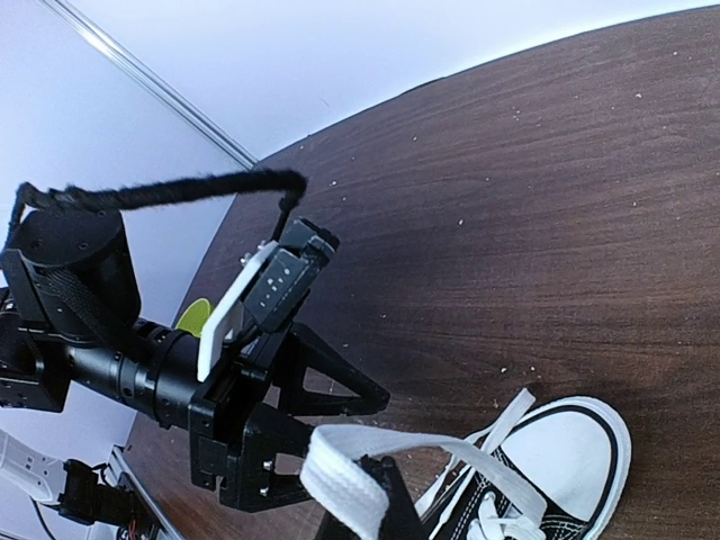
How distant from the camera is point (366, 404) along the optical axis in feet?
0.810

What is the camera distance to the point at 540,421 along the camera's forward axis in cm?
18.1

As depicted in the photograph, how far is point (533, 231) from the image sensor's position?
0.292m

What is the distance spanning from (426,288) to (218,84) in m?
0.638

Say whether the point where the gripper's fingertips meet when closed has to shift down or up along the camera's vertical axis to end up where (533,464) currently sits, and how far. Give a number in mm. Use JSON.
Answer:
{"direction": "down", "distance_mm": 48}

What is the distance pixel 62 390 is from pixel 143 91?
76.5 centimetres

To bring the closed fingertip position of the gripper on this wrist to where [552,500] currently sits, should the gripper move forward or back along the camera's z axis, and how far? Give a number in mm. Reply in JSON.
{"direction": "forward", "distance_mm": 57}

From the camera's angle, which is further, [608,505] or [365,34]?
[365,34]

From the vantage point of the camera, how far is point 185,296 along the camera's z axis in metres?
0.731

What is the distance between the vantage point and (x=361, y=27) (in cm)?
50.2

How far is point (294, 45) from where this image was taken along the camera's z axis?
1.847 ft

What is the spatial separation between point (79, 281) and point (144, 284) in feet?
2.103

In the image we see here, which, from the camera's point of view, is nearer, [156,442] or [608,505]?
[608,505]

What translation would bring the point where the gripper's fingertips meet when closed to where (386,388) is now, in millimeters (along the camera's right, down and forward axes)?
(16, 45, 213)

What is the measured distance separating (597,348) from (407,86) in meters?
0.512

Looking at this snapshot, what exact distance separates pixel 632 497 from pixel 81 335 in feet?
1.036

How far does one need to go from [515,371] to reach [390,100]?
0.488 metres

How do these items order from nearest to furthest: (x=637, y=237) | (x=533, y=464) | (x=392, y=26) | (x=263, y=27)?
(x=533, y=464)
(x=637, y=237)
(x=392, y=26)
(x=263, y=27)

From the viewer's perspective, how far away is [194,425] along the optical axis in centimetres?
15.8

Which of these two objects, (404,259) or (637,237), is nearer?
(637,237)

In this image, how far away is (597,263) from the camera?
0.240 meters

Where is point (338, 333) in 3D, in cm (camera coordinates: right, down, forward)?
(-2.7, 6.6, 37.7)

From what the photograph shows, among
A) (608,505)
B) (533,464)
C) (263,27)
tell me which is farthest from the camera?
(263,27)

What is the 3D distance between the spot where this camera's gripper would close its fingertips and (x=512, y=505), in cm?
11.9

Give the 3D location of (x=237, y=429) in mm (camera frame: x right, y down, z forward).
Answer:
(-64, 81, 173)

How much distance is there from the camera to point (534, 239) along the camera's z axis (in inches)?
11.30

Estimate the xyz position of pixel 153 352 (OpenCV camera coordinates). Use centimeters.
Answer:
(-11.8, 4.7, 18.7)
